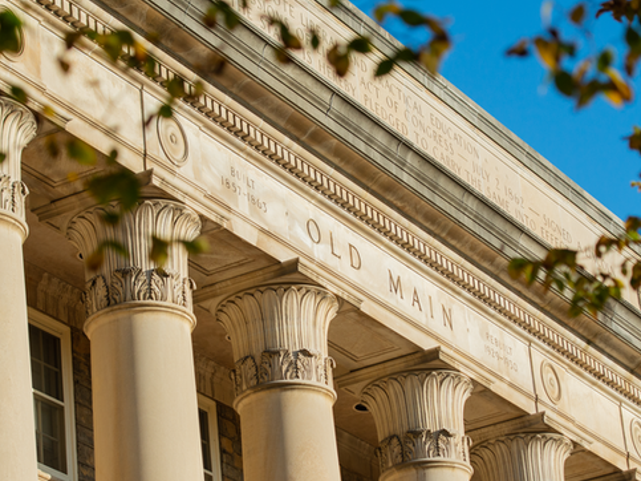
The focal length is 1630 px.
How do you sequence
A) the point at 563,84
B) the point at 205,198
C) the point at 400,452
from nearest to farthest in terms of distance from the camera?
1. the point at 563,84
2. the point at 205,198
3. the point at 400,452

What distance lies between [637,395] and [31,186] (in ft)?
49.7

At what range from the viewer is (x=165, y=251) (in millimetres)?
9190

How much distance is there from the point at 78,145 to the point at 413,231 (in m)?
16.8

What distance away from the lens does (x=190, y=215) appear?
2098cm

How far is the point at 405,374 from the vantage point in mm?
25734

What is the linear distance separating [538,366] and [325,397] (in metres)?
6.94

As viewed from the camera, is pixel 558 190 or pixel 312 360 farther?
pixel 558 190

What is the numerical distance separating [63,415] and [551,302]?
9.72 m

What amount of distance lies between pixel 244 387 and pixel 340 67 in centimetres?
1331

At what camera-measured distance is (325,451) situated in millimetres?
22225

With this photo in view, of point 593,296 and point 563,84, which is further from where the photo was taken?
point 593,296

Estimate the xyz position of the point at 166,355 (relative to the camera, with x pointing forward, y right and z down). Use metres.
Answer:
(19.88, -1.88, 1.40)

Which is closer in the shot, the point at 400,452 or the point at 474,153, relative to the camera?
the point at 400,452

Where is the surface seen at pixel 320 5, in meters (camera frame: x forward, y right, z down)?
(26.23, 0.00, -3.76)

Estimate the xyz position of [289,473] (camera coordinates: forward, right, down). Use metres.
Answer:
(21.80, -0.41, 3.12)

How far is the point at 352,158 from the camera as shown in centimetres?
2441

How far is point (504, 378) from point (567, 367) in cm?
263

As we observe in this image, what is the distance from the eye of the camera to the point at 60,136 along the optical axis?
19826 millimetres

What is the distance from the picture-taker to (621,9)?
12.0m

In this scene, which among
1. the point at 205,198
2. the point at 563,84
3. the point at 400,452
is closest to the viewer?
the point at 563,84

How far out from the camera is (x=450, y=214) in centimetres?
2638

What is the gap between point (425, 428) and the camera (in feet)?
82.8
